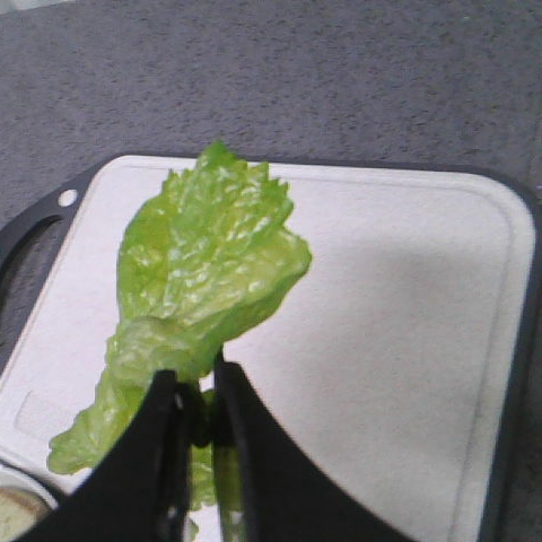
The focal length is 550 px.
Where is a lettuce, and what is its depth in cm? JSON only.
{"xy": [211, 260], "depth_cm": 13.1}
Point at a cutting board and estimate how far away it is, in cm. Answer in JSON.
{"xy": [387, 361], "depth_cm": 27.1}
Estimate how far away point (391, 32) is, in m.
0.368
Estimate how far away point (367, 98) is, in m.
0.354
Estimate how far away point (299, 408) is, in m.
0.281
